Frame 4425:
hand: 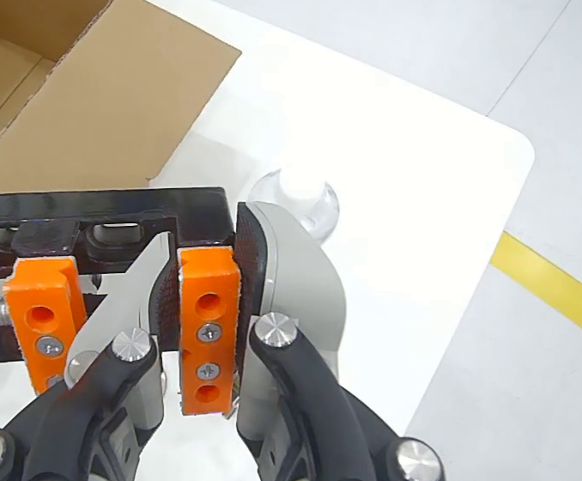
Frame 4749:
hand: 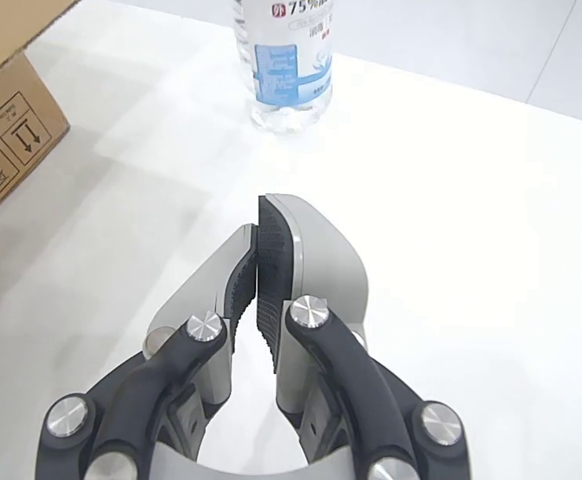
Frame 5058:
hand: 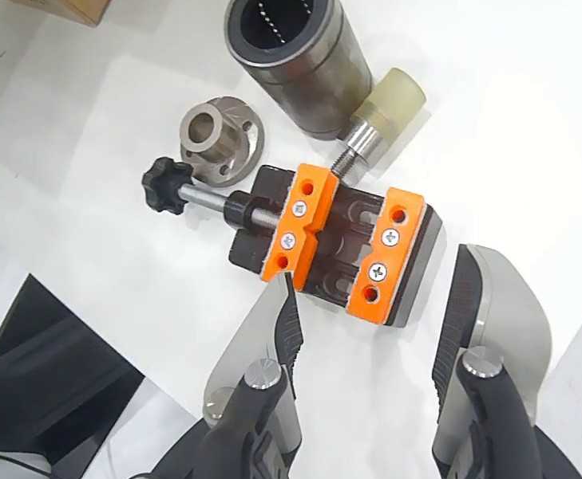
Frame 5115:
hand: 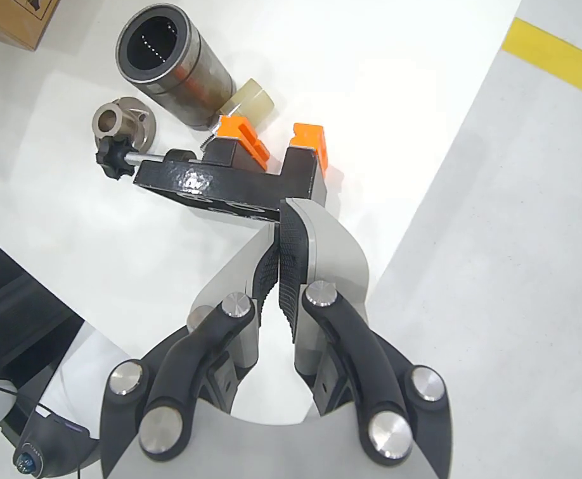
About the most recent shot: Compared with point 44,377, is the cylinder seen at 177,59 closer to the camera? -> Yes
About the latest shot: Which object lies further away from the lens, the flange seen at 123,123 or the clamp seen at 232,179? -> That's the flange.
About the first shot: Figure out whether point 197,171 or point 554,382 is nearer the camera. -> Point 197,171.
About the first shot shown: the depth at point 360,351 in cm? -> I'd say 42.2 cm.
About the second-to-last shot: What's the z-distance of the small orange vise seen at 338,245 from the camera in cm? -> Its depth is about 19.0 cm.
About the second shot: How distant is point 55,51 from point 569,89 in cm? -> I get 147.5 cm.
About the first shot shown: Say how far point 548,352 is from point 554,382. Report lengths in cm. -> Best guess: 6.7 cm.
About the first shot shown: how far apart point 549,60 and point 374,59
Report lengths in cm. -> 55.6 cm
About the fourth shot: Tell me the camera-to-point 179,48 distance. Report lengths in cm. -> Around 15.8 cm.
